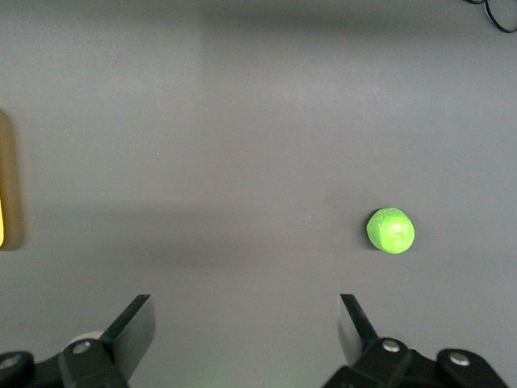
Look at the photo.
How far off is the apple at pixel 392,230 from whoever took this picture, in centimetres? Approx. 50.7 cm
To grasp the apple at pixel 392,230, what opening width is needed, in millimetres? Approx. 80 mm
